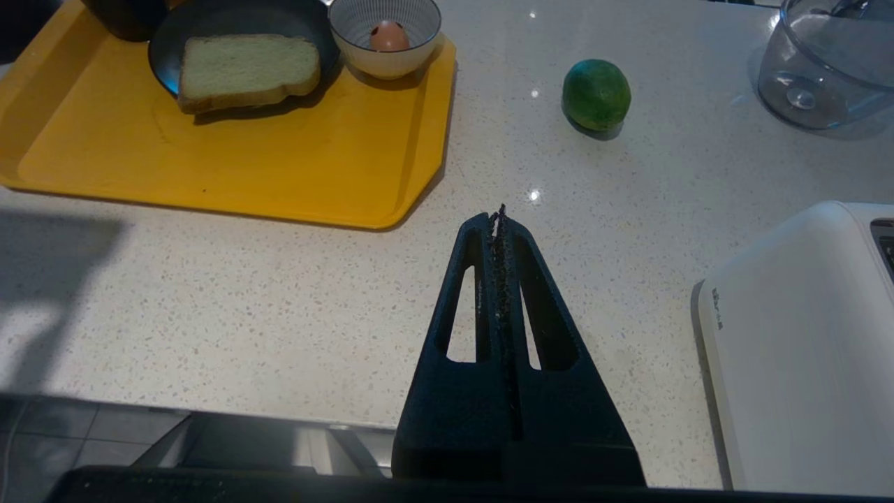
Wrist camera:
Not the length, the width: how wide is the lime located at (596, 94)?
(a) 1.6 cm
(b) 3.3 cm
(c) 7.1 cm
c
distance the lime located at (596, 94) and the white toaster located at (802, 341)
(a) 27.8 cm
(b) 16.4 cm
a
